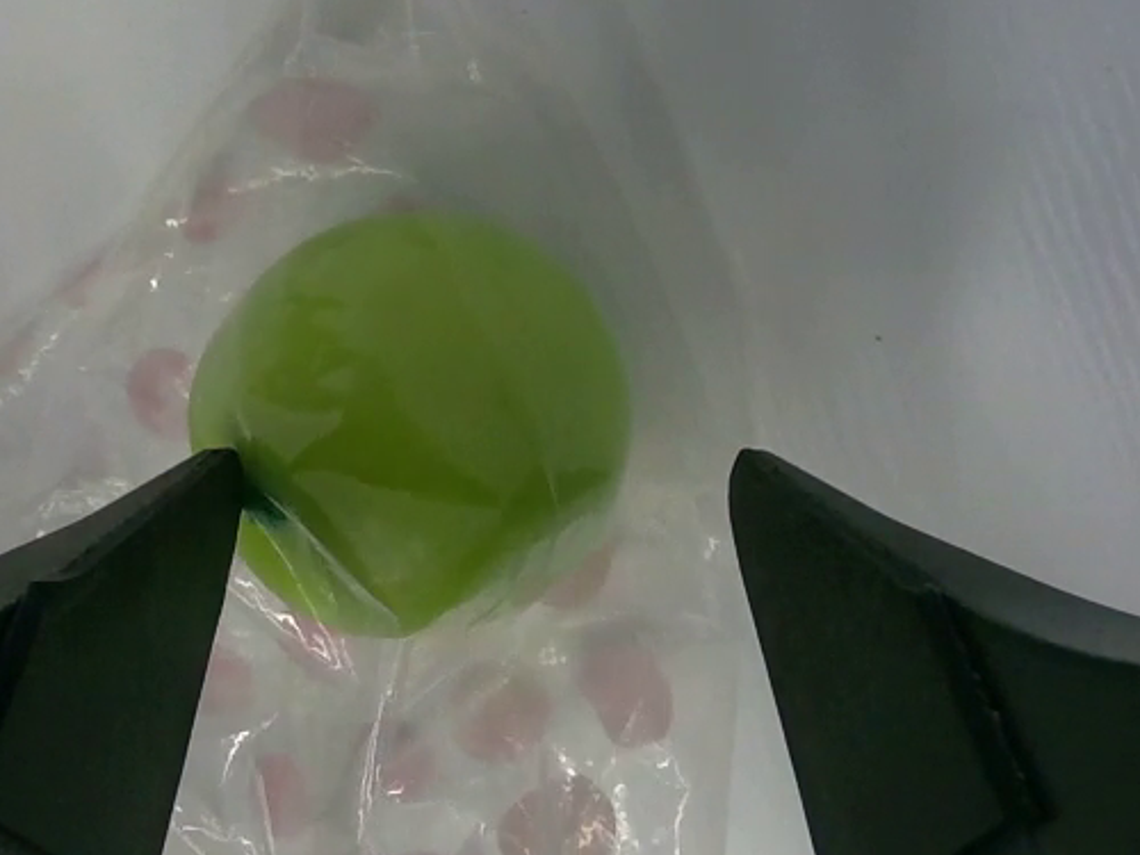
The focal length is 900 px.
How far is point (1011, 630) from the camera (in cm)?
7.5
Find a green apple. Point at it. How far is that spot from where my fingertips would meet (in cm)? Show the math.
Where the fingertips would meet: at (481, 473), depth ~ 14.9 cm
Green apple: at (416, 381), depth ~ 15.0 cm
Ahead = object depth - fingertip depth = 15.0 - 14.9 = 0.1 cm
Right of the fingertips ~ -1.1 cm
Down from the fingertips ~ -1.5 cm
Total distance = sqrt(ahead**2 + right**2 + down**2) = sqrt(0.1**2 + (-1.1)**2 + (-1.5)**2) = 1.9 cm
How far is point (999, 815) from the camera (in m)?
0.07
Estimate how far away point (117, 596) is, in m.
0.10
